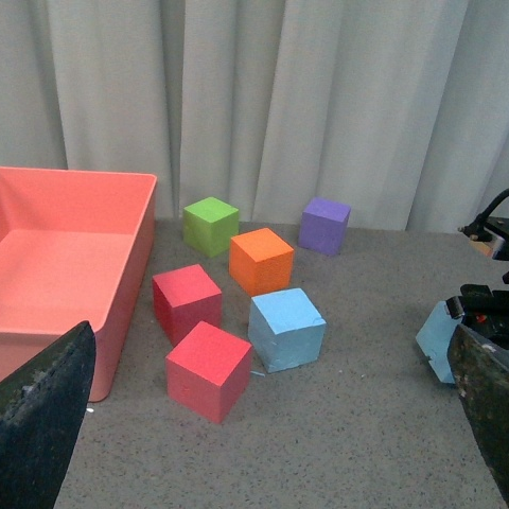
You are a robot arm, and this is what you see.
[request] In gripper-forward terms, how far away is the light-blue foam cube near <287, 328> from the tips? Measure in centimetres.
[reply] Around 25.5 cm to go.
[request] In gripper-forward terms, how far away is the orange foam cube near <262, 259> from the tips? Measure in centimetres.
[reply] Around 38.0 cm to go.
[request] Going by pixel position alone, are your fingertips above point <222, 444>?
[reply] Yes.
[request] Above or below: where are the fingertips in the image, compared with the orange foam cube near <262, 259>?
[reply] In the image, the fingertips are below the orange foam cube near <262, 259>.
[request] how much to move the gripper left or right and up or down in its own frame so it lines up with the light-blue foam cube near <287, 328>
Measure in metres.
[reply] Go 0.049 m to the right and 0.204 m down.
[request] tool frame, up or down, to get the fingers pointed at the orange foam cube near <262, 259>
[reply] In the gripper's frame, the vertical direction toward the orange foam cube near <262, 259> is down.
